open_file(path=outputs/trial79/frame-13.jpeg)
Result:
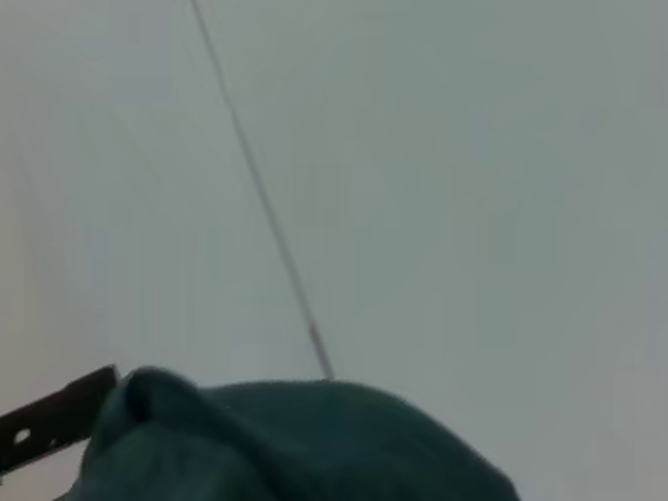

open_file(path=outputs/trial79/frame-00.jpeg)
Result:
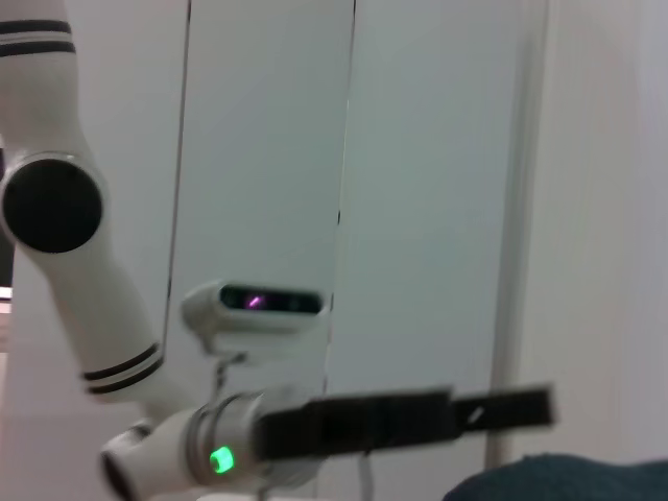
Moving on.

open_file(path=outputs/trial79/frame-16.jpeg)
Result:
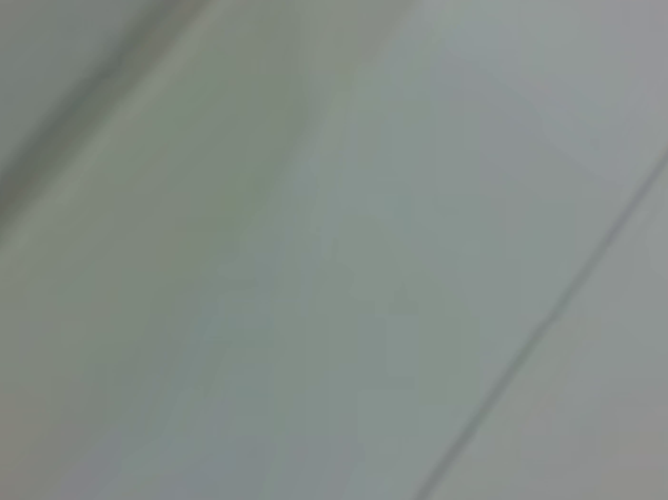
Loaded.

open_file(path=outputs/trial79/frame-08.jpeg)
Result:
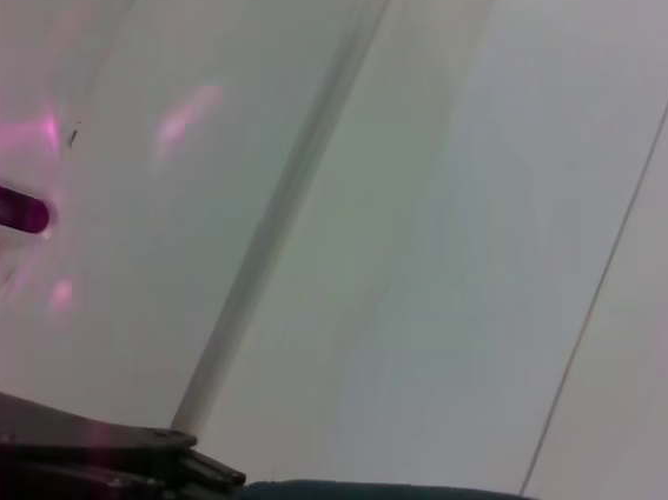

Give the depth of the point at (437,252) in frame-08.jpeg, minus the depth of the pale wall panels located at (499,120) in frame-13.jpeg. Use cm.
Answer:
26.1 cm.
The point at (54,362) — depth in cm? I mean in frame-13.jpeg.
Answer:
114.3 cm.
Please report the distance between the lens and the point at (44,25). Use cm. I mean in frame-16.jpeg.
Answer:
125.9 cm.
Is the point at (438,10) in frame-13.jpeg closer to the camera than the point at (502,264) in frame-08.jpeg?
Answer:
Yes.
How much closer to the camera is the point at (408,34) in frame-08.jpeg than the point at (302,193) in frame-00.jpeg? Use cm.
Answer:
18.4 cm.
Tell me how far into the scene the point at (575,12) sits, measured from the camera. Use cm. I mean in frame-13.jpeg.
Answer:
56.2 cm.
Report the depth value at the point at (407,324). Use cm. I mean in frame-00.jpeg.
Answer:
133.6 cm.
